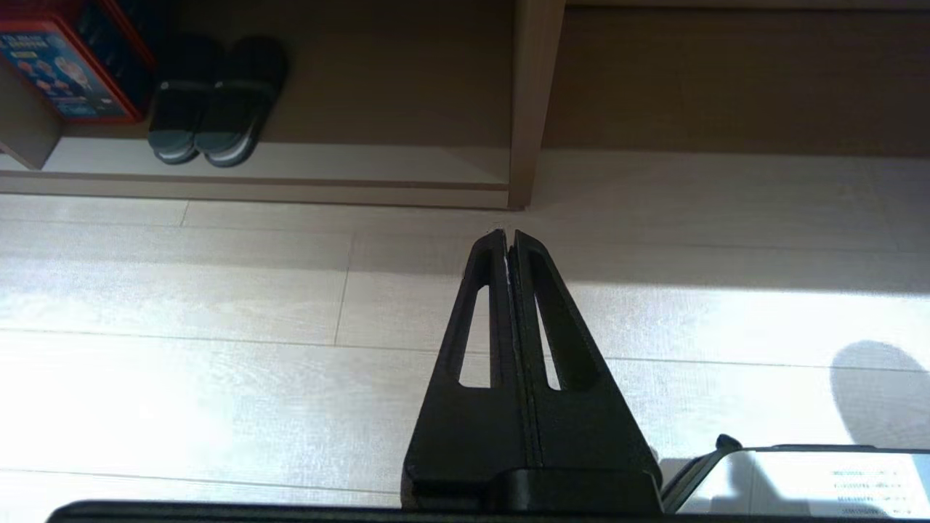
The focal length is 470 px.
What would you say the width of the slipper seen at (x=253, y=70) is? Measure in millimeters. 99 millimeters
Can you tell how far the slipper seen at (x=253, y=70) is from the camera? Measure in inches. 32.2 inches
